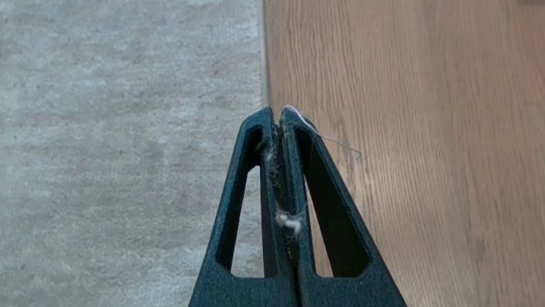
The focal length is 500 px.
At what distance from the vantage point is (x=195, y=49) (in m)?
0.78

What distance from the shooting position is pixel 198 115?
0.74 meters

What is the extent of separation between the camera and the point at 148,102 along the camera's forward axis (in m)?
0.74

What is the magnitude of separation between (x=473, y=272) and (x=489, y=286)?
0.03m

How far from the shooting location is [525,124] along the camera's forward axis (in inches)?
30.64

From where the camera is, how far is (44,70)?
75.5 cm

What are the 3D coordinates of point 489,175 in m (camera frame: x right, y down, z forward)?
(0.315, 0.033, 0.746)

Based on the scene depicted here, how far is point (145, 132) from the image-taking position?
0.73m

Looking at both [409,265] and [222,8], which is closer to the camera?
[409,265]

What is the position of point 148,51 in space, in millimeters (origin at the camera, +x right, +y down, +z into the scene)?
(-199, -163, 776)

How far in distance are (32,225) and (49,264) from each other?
0.06 metres

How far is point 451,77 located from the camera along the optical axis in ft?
2.63

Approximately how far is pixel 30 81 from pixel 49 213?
0.22m

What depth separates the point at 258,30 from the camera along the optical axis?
2.629 ft

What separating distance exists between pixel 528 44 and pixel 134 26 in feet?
2.10

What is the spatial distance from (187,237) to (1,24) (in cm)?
47.6

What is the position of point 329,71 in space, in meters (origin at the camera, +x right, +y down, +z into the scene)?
(0.089, -0.129, 0.794)

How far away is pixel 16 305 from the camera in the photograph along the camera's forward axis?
0.63 meters

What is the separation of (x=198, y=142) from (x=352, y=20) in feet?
1.09

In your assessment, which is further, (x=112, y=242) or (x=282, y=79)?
(x=282, y=79)

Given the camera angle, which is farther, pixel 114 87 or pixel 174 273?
pixel 114 87
